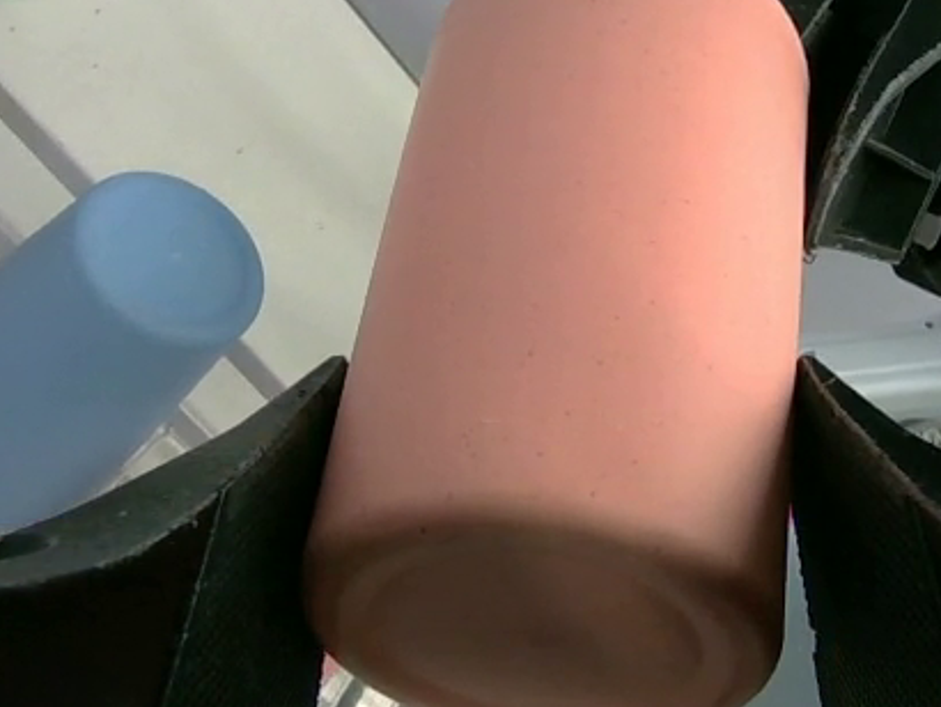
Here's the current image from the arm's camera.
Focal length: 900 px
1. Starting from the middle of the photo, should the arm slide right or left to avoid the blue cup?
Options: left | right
right
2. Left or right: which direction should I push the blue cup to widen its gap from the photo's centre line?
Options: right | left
left
